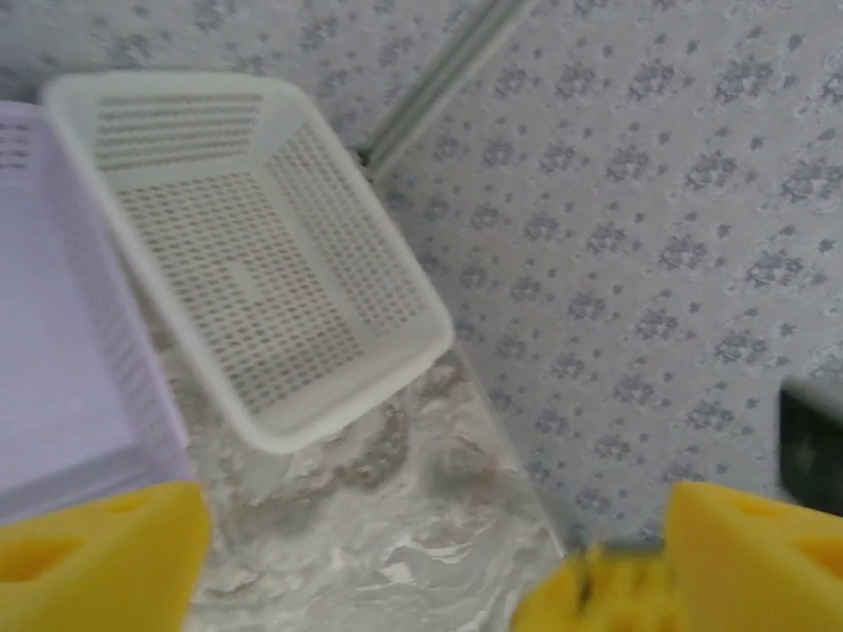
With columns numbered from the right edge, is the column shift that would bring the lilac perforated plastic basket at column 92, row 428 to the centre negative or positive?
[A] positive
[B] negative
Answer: [B]
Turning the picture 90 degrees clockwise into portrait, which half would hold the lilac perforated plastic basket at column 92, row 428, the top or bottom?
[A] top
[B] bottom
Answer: [A]
